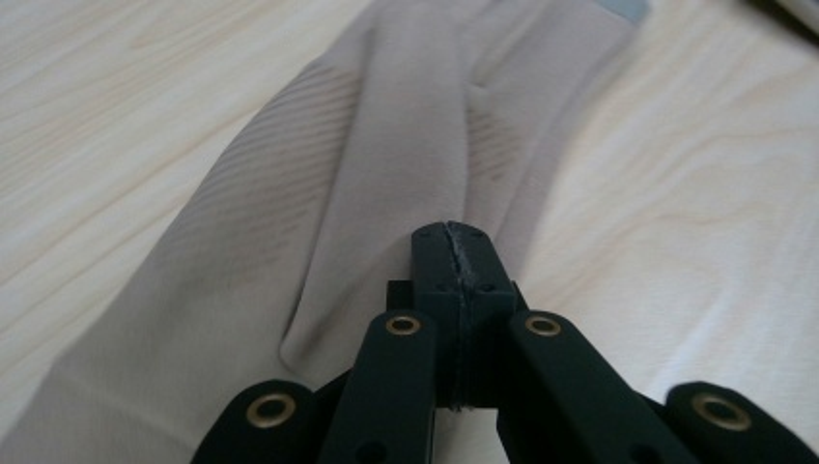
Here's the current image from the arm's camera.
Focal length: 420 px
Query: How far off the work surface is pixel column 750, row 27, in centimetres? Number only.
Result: 0.0
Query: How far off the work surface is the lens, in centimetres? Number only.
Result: 11.3
